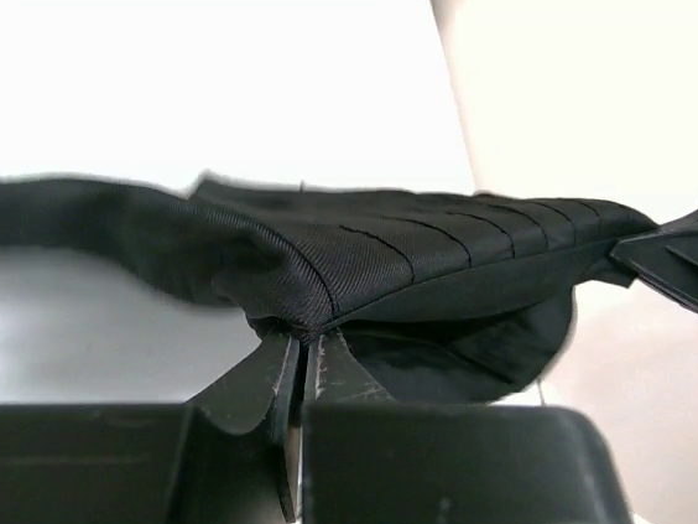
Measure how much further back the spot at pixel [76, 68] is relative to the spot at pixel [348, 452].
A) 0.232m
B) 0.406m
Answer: B
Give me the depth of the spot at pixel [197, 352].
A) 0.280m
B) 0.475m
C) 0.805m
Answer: B
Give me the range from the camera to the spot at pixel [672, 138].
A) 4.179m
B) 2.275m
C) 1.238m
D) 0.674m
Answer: D
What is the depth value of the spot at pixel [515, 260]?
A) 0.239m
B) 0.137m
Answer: A
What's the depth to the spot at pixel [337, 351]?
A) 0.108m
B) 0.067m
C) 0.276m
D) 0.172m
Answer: A
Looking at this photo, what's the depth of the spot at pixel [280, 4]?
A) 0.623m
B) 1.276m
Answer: A
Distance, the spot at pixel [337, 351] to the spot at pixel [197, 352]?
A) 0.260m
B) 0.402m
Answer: B
